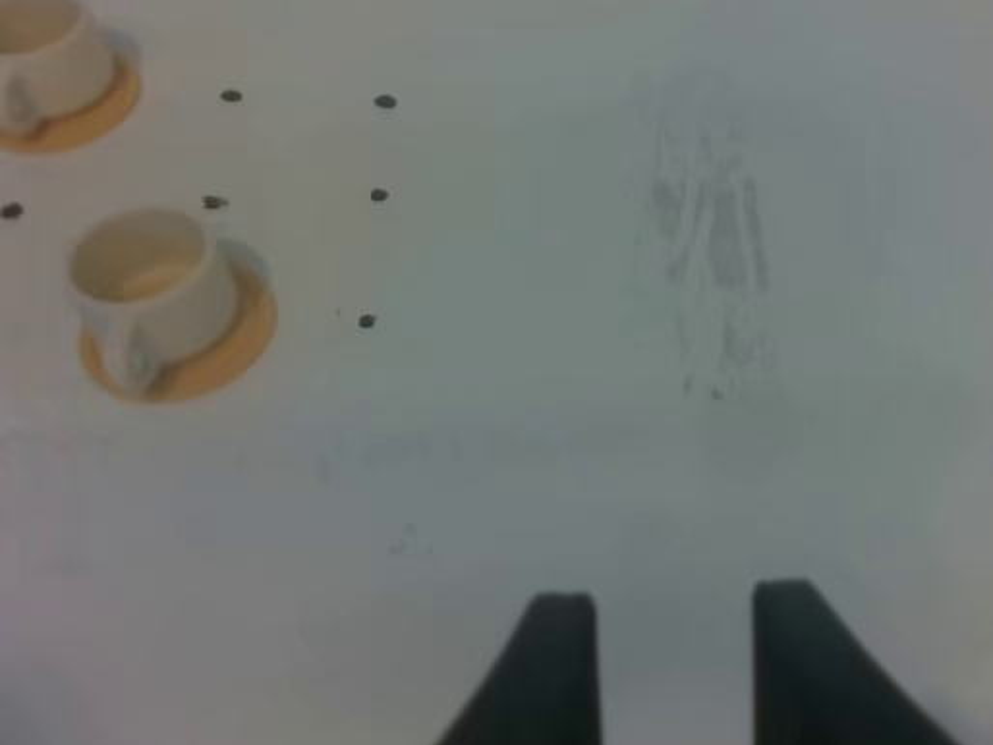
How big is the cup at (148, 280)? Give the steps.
True span ~ 6.2 cm
Endpoints: (117, 217), (187, 356)
Span in pixels = sqrt((187 - 117)**2 + (356 - 217)**2) = 156 px
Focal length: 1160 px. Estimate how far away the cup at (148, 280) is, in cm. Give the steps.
Depth = focal length * true span / span in pixels = 1160 * 6.2 / 156 = 46.1 cm
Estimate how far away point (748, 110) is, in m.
0.539
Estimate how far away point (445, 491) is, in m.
0.413
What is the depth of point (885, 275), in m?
0.472
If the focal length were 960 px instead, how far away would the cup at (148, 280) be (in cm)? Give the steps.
Depth = focal length * true span / span in pixels = 960 * 6.2 / 156 = 38.2 cm
